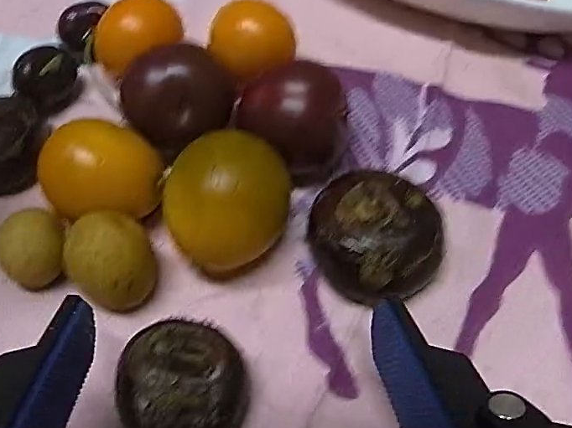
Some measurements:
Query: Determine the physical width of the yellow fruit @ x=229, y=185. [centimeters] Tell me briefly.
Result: Looks like 3.8 cm.
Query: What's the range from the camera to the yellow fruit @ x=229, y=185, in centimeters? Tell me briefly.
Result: I'd say 14.0 cm.
